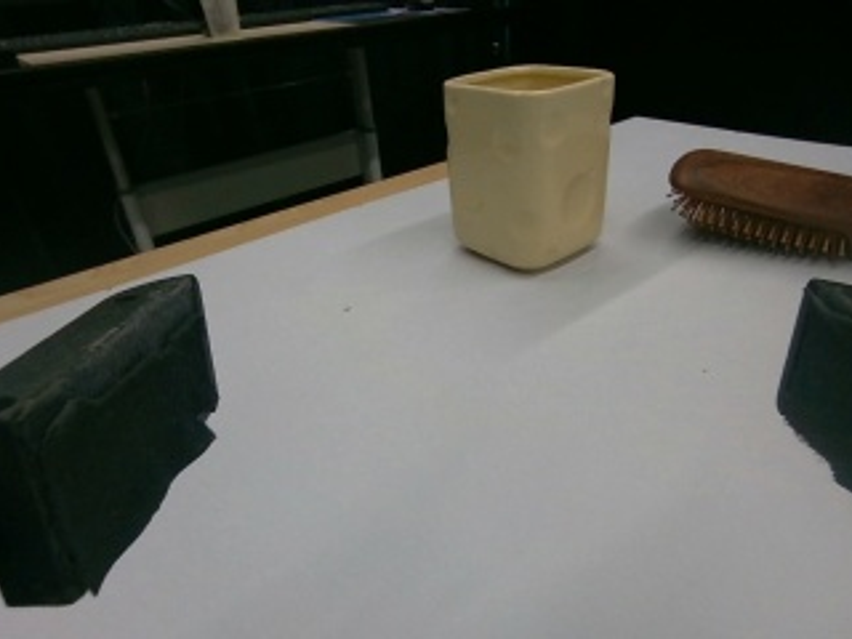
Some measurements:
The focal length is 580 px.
Is the width of the cup near 528,113 above 170 millimeters? Answer yes or no.
=> no
